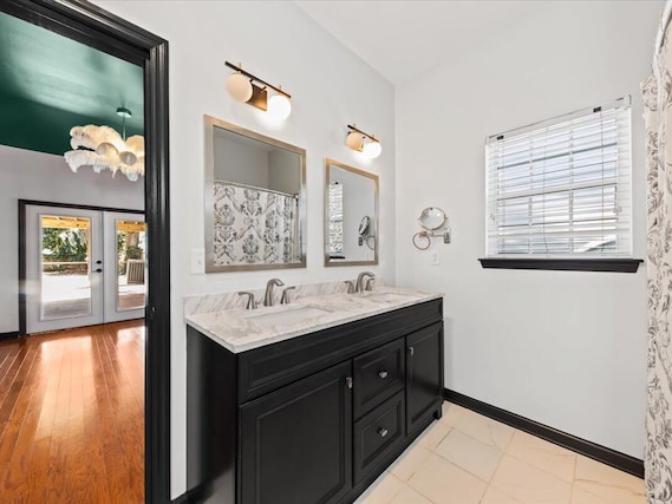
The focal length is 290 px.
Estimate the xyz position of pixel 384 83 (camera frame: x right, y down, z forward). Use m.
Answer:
(0.43, -1.50, 2.53)

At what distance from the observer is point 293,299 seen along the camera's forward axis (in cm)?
183

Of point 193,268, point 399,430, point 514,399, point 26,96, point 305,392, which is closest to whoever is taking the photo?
point 305,392

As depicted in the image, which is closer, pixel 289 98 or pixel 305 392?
pixel 305 392

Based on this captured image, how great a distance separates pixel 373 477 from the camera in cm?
151

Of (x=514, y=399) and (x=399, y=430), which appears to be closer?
(x=399, y=430)

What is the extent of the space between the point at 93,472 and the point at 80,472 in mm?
64

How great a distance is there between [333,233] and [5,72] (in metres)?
2.98

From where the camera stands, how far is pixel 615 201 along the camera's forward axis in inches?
62.7

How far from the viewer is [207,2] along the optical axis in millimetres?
1449

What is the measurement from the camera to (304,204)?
1.88 metres

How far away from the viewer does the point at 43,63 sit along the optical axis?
2257 mm

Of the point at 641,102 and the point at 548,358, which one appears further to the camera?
the point at 548,358

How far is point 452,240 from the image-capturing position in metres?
2.24

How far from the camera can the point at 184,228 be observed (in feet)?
4.49

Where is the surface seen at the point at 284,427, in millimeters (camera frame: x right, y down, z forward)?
(-198, 671, 1089)

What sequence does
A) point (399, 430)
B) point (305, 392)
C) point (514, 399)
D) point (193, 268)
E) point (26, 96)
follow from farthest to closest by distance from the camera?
point (26, 96) → point (514, 399) → point (399, 430) → point (193, 268) → point (305, 392)

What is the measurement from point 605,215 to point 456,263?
2.94 feet

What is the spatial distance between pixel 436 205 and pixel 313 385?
1734 millimetres

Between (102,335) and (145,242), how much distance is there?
3.99 metres

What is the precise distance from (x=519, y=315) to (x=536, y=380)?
0.42 meters

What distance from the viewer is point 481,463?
1640 millimetres

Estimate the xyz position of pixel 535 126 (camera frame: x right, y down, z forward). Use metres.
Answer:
(1.30, -0.81, 1.85)
